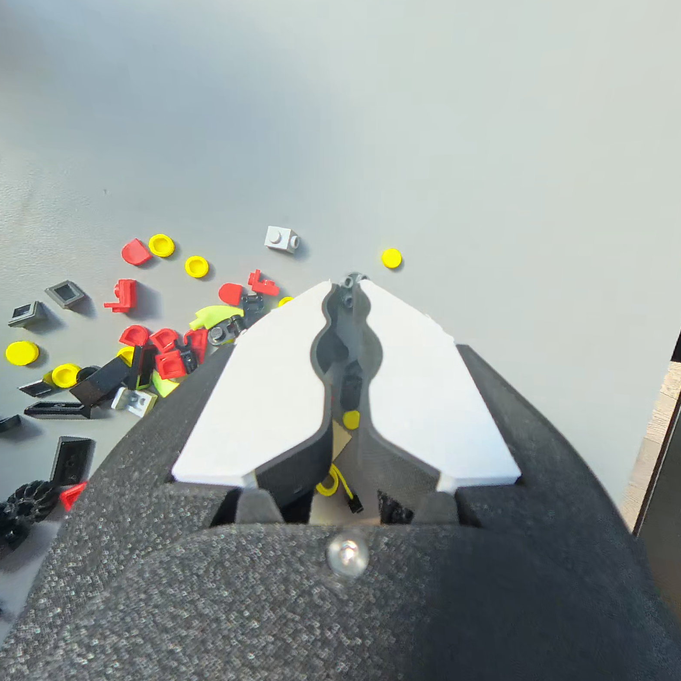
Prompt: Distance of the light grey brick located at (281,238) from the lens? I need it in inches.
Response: It's 5.2 inches away.

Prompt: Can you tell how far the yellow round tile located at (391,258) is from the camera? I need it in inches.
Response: It's 5.8 inches away.

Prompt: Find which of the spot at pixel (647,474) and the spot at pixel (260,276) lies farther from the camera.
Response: It's the spot at pixel (647,474).

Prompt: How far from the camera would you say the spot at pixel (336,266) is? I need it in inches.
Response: Its depth is about 5.7 inches.

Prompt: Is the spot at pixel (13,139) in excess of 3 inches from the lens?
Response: Yes.

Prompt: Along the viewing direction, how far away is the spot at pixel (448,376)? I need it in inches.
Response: Approximately 3.4 inches.

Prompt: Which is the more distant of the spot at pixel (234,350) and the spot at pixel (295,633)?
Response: The spot at pixel (234,350) sits farther back.

